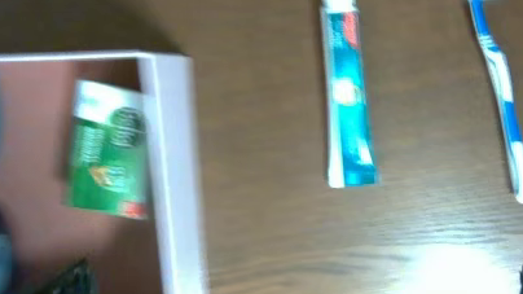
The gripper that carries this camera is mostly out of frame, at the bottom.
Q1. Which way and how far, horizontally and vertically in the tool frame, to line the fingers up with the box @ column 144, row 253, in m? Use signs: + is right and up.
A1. [-0.118, -0.148]

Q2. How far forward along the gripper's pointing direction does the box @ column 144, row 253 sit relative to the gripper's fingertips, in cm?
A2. 17.7

